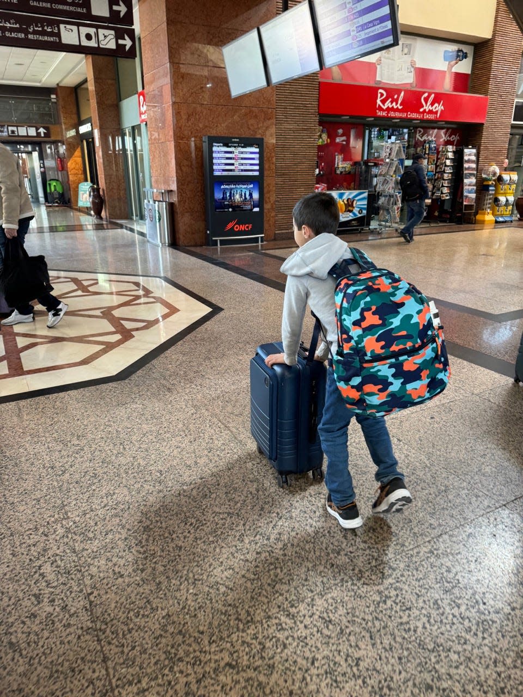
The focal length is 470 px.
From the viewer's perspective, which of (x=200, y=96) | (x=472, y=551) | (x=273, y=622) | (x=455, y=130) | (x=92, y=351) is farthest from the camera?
(x=455, y=130)

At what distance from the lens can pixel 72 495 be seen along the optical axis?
6.84 feet

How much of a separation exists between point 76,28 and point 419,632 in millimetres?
7355

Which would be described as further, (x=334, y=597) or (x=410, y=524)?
(x=410, y=524)

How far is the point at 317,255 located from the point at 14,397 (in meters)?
2.36

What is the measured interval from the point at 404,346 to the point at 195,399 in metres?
1.75

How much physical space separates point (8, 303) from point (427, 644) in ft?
13.3

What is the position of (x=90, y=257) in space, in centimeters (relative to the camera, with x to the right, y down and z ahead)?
(-286, -152, 781)

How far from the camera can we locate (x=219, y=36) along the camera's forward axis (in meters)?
8.30

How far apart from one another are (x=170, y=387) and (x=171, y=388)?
0.06ft

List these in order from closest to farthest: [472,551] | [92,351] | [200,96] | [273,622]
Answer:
1. [273,622]
2. [472,551]
3. [92,351]
4. [200,96]

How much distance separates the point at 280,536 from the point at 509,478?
1161mm

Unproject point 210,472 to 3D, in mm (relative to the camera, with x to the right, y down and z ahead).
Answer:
(-246, 599, 2258)

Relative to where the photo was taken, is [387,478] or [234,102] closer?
[387,478]

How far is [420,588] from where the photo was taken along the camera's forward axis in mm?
1604

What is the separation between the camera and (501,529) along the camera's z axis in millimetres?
1890

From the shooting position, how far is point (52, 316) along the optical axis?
4387mm

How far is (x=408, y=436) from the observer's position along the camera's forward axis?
2582 mm

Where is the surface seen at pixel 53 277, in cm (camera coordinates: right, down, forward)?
(-282, -97, 634)

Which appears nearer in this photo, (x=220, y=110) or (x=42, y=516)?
(x=42, y=516)

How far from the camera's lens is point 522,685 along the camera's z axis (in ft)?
4.24

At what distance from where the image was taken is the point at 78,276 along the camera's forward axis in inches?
253

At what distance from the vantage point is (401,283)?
154 centimetres
